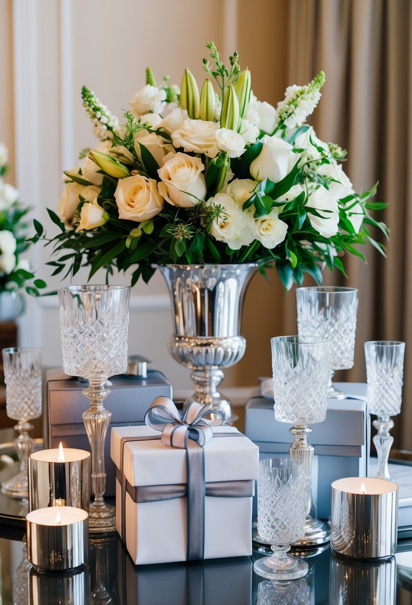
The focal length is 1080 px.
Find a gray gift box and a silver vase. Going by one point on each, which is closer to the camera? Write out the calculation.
Gray gift box: at (324, 437), depth ≈ 140.7 cm
Silver vase: at (207, 324), depth ≈ 155.8 cm
Depths: 140.7 < 155.8
Closer to the camera: gray gift box
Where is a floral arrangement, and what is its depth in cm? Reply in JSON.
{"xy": [209, 182], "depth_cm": 146.1}
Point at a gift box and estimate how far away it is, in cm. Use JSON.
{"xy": [184, 495], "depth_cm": 127.3}
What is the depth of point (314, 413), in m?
1.334
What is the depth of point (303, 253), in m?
1.606
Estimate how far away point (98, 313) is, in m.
1.379
